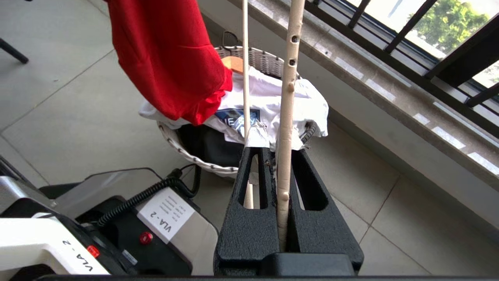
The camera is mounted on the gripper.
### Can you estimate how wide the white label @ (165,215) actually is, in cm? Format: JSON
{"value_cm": 10.2}

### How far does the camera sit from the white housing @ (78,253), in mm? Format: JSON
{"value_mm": 358}

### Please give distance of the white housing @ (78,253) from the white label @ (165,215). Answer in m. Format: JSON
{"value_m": 0.248}

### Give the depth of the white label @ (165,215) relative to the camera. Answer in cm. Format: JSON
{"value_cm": 60.2}

